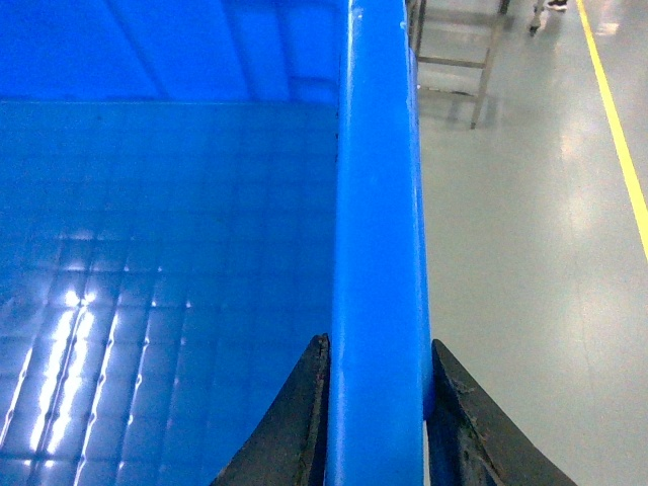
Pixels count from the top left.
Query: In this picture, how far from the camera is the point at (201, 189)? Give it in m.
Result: It's about 0.261 m away.
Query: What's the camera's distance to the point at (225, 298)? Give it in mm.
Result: The point at (225, 298) sits about 235 mm away.
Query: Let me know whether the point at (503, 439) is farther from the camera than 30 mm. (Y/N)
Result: Y
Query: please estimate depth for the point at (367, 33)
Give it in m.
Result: Depth: 0.100 m.
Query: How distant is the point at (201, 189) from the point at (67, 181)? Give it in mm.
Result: Estimated: 93 mm.
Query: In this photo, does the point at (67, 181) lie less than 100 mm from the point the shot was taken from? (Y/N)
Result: N
